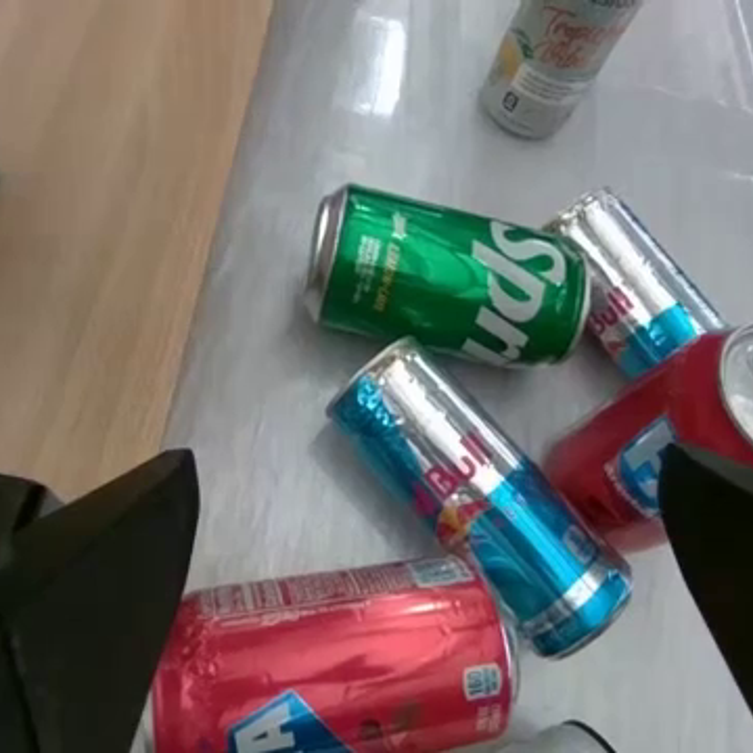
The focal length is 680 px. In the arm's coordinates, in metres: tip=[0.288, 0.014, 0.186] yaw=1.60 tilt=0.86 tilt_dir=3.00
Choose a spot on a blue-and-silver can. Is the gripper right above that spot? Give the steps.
Blue-and-silver can: pixel (438, 450)
Where the gripper would land: (319, 615)
Error right in the picture ≈ 0.046 m
Error up in the picture ≈ 0.064 m
Picture right, in the arm's axes = (cos(yaw), sin(yaw)) = (cos(1.60), sin(1.60)) = (-0.029, 1.000)
Picture up, in the arm's axes = (-sin(yaw), cos(yaw)) = (-1.000, -0.029)
Move = error right × picture right + error up × picture up = 0.046 × (-0.029, 1.000) + 0.064 × (-1.000, -0.029) = (-0.065, 0.044) m
New position = tip + move = (0.288, 0.014) + (-0.065, 0.044) = (0.223, 0.058) m
Distance to move = √((-0.065)² + 0.044²) = 0.078 m
Lined up (within 0.02 m)? 0.078 ≥ 0.02, so no
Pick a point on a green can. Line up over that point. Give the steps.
Green can: pixel (442, 275)
Where the gripper would land: (319, 615)
Error right in the picture ≈ 0.046 m
Error up in the picture ≈ 0.135 m
Picture right, in the arm's axes = (cos(yaw), sin(yaw)) = (cos(1.60), sin(1.60)) = (-0.029, 1.000)
Picture up, in the arm's axes = (-sin(yaw), cos(yaw)) = (-1.000, -0.029)
Move = error right × picture right + error up × picture up = 0.046 × (-0.029, 1.000) + 0.135 × (-1.000, -0.029) = (-0.136, 0.042) m
New position = tip + move = (0.288, 0.014) + (-0.136, 0.042) = (0.152, 0.056) m
Distance to move = √((-0.136)² + 0.042²) = 0.142 m
Lined up before moving (within 0.02 m)? 0.142 ≥ 0.02, so no
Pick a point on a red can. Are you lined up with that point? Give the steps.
Red can: pixel (749, 398)
Where the gripper would land: (319, 615)
Error right in the picture ≈ 0.132 m
Error up in the picture ≈ 0.062 m
Picture right, in the arm's axes = (cos(yaw), sin(yaw)) = (cos(1.60), sin(1.60)) = (-0.029, 1.000)
Picture up, in the arm's axes = (-sin(yaw), cos(yaw)) = (-1.000, -0.029)
Move = error right × picture right + error up × picture up = 0.132 × (-0.029, 1.000) + 0.062 × (-1.000, -0.029) = (-0.066, 0.130) m
New position = tip + move = (0.288, 0.014) + (-0.066, 0.130) = (0.222, 0.144) m
Distance to move = √((-0.066)² + 0.130²) = 0.146 m
Lined up (within 0.02 m)? 0.146 ≥ 0.02, so no
